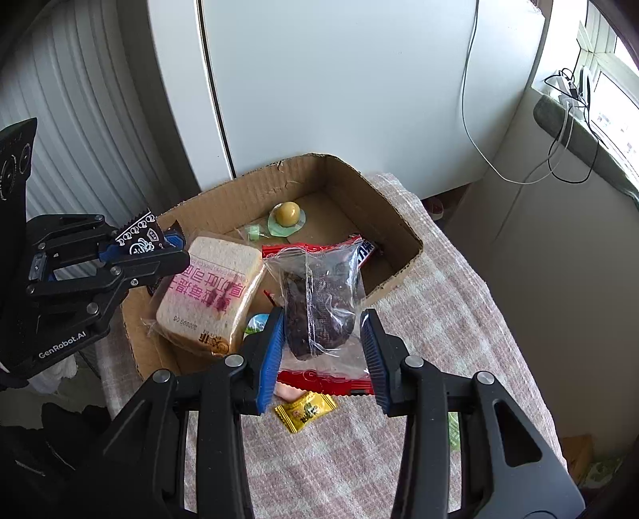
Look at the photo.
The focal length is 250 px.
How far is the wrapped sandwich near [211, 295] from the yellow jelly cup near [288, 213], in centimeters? 12.2
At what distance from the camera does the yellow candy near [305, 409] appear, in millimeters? 169
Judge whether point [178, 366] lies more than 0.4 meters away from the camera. No
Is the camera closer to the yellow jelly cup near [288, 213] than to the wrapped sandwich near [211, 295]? No
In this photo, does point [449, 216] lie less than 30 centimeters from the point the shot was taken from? No
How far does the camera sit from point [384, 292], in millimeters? 216
